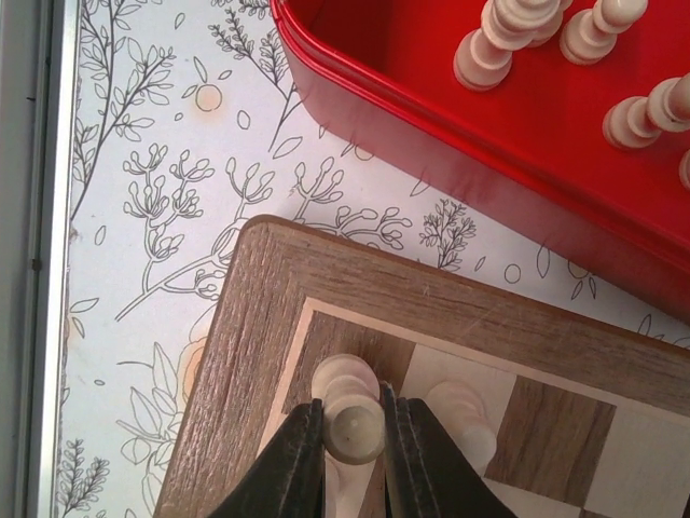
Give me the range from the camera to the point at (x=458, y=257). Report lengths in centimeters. 15
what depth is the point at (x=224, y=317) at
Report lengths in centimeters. 13
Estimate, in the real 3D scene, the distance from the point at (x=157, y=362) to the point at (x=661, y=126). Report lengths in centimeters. 17
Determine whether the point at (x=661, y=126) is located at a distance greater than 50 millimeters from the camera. Yes
